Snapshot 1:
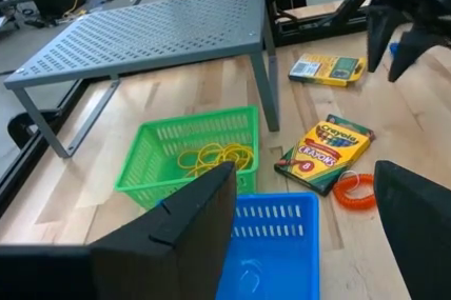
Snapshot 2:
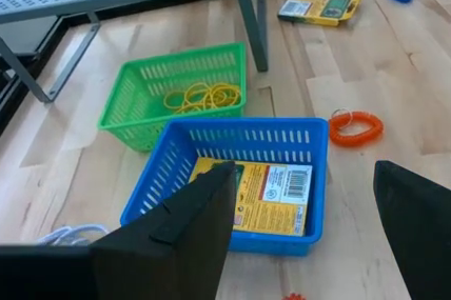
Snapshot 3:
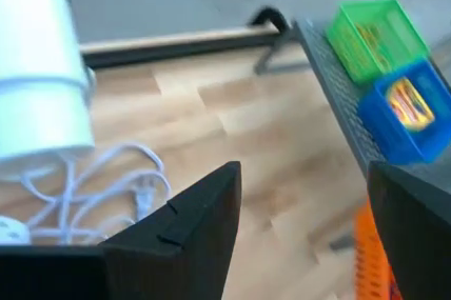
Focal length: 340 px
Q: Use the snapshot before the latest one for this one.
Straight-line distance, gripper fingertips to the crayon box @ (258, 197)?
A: 20.2 centimeters
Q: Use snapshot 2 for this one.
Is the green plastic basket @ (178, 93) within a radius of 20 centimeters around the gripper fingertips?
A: no
